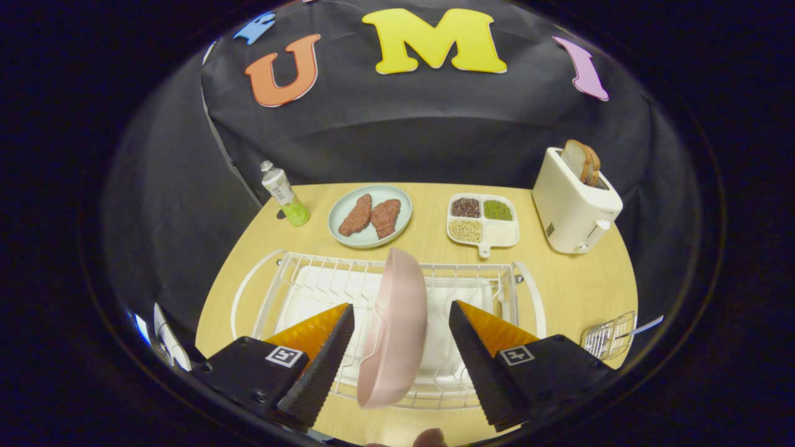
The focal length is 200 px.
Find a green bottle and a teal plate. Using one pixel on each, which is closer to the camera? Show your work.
Green bottle: pixel (274, 179), depth ≈ 37.5 cm
Teal plate: pixel (363, 239), depth ≈ 44.0 cm
Comparison: 37.5 < 44.0
Closer: green bottle
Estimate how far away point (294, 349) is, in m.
0.07
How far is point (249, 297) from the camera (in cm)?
35.6
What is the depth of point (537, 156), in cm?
47.6
